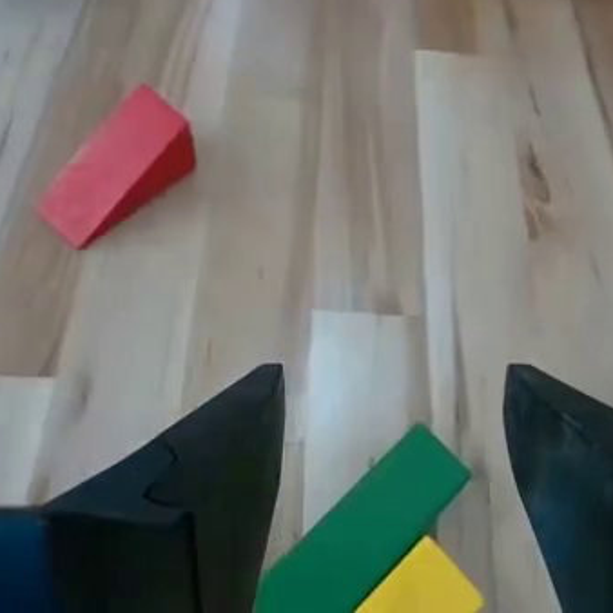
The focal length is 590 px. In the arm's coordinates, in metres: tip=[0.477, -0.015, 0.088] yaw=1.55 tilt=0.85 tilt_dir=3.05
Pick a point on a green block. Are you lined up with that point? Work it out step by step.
Green block: pixel (325, 577)
Where the gripper would land, going straight down: (361, 483)
Offset right in the picture ≈ -0.011 m
Offset up in the picture ≈ -0.026 m
Picture right, in the arm's axes = (cos(yaw), sin(yaw)) = (cos(1.55), sin(1.55)) = (0.021, 1.000)
Picture up, in the arm's axes = (-sin(yaw), cos(yaw)) = (-1.000, 0.021)
Move = offset right * picture right + offset up * picture up = -0.011 * (0.021, 1.000) + (-0.026) * (-1.000, 0.021) = (0.026, -0.012) m
Target = tip + move = (0.477, -0.015) + (0.026, -0.012) = (0.503, -0.027) m
Length of the move = sqrt(0.026^2 + (-0.012)^2) = 0.029 m
Lined up (within 0.02 m)? 0.029 >= 0.02, so no
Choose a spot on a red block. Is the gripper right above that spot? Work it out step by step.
Red block: pixel (135, 158)
Where the gripper would land, going straight down: (361, 483)
Offset right in the picture ≈ -0.086 m
Offset up in the picture ≈ 0.119 m
Picture right, in the arm's axes = (cos(yaw), sin(yaw)) = (cos(1.55), sin(1.55)) = (0.021, 1.000)
Picture up, in the arm's axes = (-sin(yaw), cos(yaw)) = (-1.000, 0.021)
Move = offset right * picture right + offset up * picture up = -0.086 * (0.021, 1.000) + 0.119 * (-1.000, 0.021) = (-0.121, -0.084) m
Target = tip + move = (0.477, -0.015) + (-0.121, -0.084) = (0.356, -0.099) m
Length of the move = sqrt((-0.121)^2 + (-0.084)^2) = 0.147 m
Lined up (within 0.02 m)? 0.147 >= 0.02, so no
